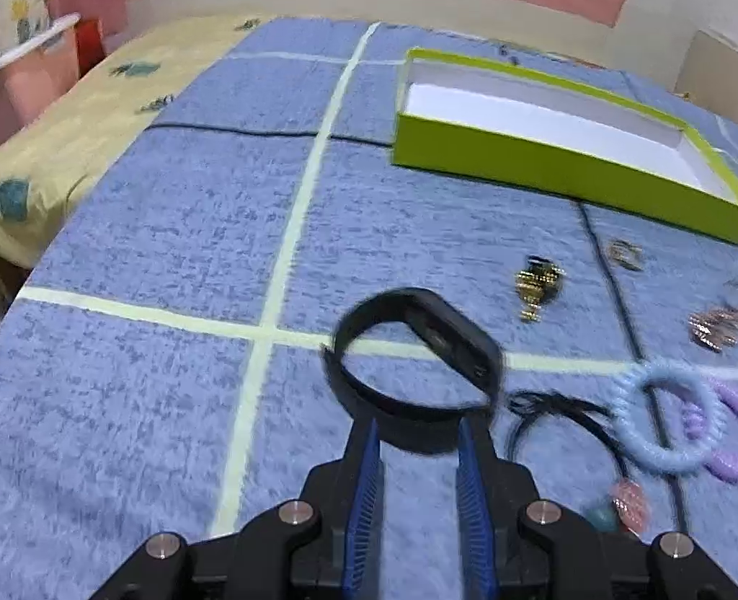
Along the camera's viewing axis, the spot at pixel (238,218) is eight inches out.
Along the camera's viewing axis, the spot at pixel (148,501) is five inches out.
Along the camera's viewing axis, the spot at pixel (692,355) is seven inches out.
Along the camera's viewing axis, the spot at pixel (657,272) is eight inches out.
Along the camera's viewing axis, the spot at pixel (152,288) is seven inches out.
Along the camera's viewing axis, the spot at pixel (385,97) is thirteen inches out.
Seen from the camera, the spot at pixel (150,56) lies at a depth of forty-two inches.
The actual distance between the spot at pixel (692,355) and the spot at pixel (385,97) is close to eleven inches.
